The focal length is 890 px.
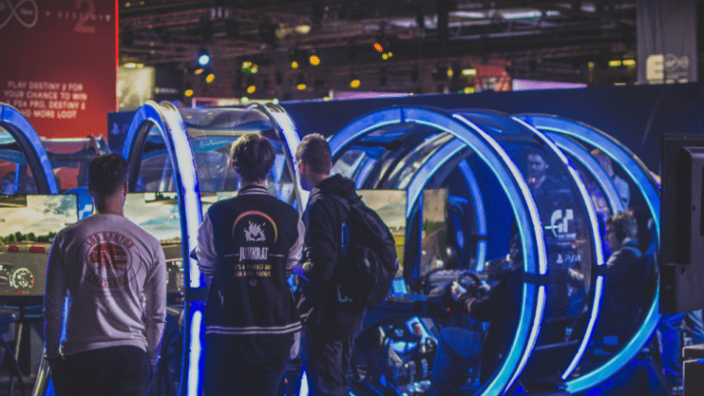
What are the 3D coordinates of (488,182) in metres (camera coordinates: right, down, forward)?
(1.51, -0.17, 9.91)

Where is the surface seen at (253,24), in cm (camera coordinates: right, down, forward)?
(-283, -498, 2565)

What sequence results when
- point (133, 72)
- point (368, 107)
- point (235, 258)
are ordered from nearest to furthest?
1. point (235, 258)
2. point (368, 107)
3. point (133, 72)

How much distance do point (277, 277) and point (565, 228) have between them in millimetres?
3328

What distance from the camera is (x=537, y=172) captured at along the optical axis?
741cm

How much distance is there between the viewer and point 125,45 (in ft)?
75.6

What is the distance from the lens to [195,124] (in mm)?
5333

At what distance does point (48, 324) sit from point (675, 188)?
2.47m

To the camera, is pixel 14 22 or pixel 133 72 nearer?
pixel 14 22

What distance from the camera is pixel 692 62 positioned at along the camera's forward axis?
1255 centimetres

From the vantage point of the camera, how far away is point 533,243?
5.65m

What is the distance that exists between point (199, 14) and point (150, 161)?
15.9 m

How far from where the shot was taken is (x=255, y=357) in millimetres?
3740

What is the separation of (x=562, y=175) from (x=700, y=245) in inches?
138

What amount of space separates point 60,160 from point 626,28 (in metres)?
18.8

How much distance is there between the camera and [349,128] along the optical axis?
6483 millimetres

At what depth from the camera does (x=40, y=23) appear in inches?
335

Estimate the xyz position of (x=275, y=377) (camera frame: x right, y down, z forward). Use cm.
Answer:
(-33, 77, 383)

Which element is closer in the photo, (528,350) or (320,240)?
(320,240)

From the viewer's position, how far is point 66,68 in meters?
8.68

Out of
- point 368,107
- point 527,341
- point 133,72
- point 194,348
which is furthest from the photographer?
point 133,72

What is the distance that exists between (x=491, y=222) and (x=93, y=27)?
462 centimetres
